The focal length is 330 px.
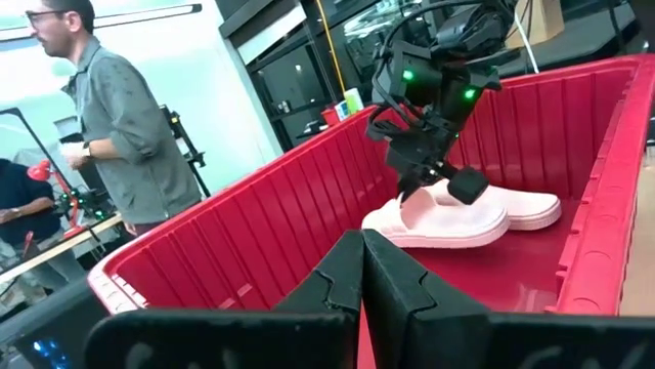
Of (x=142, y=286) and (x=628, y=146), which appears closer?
(x=628, y=146)

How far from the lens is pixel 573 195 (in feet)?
1.669

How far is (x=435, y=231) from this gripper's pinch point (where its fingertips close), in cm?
40.2

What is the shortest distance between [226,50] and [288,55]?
1064 millimetres

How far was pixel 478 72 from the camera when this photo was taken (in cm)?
40.3

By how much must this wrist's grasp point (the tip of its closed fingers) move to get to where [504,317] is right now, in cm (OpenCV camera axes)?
(0.8, -0.6, -7.5)

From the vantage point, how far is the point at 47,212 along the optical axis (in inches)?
97.78

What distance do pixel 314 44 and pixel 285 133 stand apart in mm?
1477

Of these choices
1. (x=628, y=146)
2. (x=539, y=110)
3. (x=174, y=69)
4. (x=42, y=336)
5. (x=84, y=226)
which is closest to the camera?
(x=628, y=146)

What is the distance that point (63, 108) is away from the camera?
3.535 metres

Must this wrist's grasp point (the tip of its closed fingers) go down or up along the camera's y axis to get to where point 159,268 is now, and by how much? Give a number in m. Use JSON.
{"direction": "down", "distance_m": 0.079}

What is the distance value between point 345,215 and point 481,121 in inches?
11.46

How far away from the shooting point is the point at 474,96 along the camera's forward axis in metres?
0.407

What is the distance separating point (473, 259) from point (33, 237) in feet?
10.001

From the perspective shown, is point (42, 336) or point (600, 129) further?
point (42, 336)

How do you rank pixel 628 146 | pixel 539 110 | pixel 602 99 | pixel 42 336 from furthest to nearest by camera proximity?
pixel 42 336, pixel 539 110, pixel 602 99, pixel 628 146

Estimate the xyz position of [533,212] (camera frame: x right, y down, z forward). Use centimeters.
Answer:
(29.7, 3.6, 48.1)

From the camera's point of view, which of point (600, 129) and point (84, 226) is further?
point (84, 226)

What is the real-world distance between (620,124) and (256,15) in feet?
15.190

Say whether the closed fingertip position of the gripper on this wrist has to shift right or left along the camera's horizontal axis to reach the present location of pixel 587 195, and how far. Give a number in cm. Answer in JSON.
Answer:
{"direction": "right", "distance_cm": 15.0}

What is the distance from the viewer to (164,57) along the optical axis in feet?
13.771

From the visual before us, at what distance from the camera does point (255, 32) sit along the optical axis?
4.337 m

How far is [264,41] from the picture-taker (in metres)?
4.320

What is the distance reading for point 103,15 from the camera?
376.2cm

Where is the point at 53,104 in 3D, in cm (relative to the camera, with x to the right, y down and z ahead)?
(-295.5, -89.6, 349.3)

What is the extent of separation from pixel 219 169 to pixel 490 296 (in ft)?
14.996

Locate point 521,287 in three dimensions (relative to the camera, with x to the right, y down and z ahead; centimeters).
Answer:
(23.4, 12.2, 40.4)
